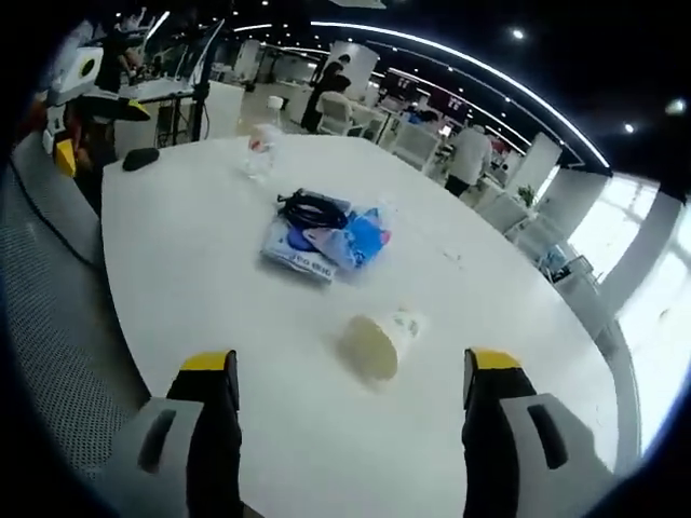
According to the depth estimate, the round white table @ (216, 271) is 25 cm from the camera.
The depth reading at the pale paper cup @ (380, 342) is 21 cm.
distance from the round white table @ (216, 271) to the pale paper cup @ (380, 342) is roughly 21 cm
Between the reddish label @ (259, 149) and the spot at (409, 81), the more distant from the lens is the spot at (409, 81).
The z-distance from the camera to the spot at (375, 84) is 475 cm.
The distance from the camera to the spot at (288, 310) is 26 cm.
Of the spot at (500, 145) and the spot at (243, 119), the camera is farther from the spot at (500, 145).
